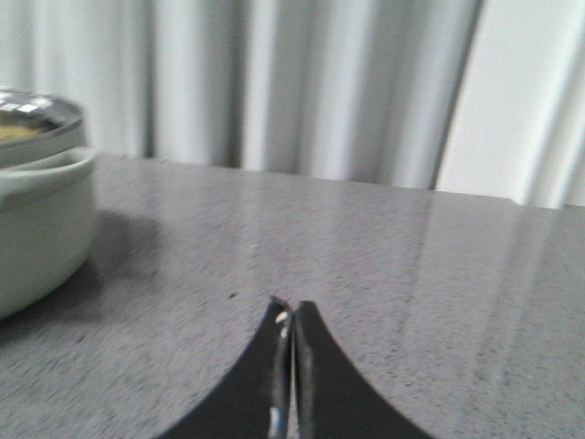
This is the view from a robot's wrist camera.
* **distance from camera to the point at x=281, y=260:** 0.453 m
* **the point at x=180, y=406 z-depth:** 0.272 m
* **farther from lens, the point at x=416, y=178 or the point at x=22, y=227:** the point at x=416, y=178
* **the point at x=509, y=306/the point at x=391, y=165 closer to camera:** the point at x=509, y=306
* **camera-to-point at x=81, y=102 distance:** 0.688 m
